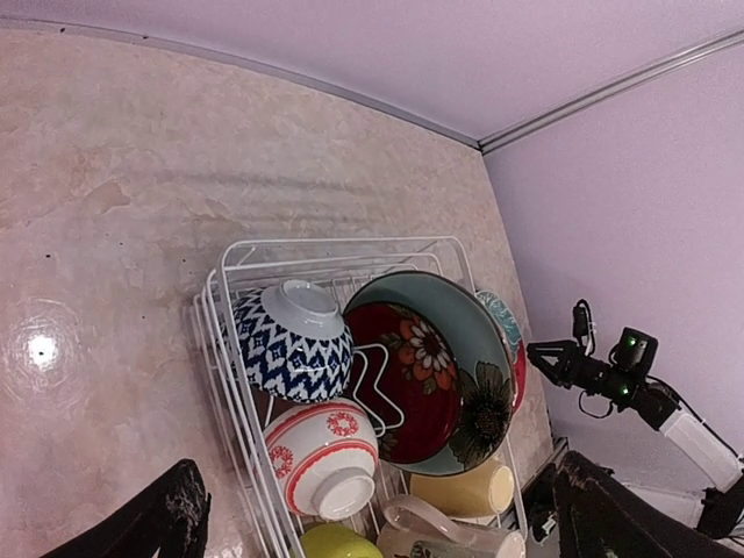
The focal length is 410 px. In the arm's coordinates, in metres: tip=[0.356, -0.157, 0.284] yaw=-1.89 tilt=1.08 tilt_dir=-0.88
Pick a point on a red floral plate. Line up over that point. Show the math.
Red floral plate: pixel (416, 378)
Spot straight below the gripper: (137, 441)
Offset right in the picture ≈ 0.207 m
Offset up in the picture ≈ 0.064 m
Picture right, in the arm's axes = (cos(yaw), sin(yaw)) = (cos(-1.89), sin(-1.89)) = (-0.314, -0.949)
Picture up, in the arm's axes = (-sin(yaw), cos(yaw)) = (0.949, -0.314)
Move = offset right × picture right + offset up × picture up = 0.207 × (-0.314, -0.949) + 0.064 × (0.949, -0.314) = (-0.004, -0.217) m
New position = tip + move = (0.356, -0.157) + (-0.004, -0.217) = (0.352, -0.374) m
Distance to move = √((-0.004)² + (-0.217)²) = 0.217 m
Lined up before moving (within 0.02 m)? 0.217 ≥ 0.02, so no
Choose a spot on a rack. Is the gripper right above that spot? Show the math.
Rack: pixel (340, 264)
Spot straight below the gripper: (137, 441)
Offset right in the picture ≈ 0.211 m
Offset up in the picture ≈ 0.215 m
Picture right, in the arm's axes = (cos(yaw), sin(yaw)) = (cos(-1.89), sin(-1.89)) = (-0.314, -0.949)
Picture up, in the arm's axes = (-sin(yaw), cos(yaw)) = (0.949, -0.314)
Move = offset right × picture right + offset up × picture up = 0.211 × (-0.314, -0.949) + 0.215 × (0.949, -0.314) = (0.138, -0.268) m
New position = tip + move = (0.356, -0.157) + (0.138, -0.268) = (0.494, -0.425) m
Distance to move = √(0.138² + (-0.268)²) = 0.301 m
Lined up (within 0.02 m)? 0.301 ≥ 0.02, so no
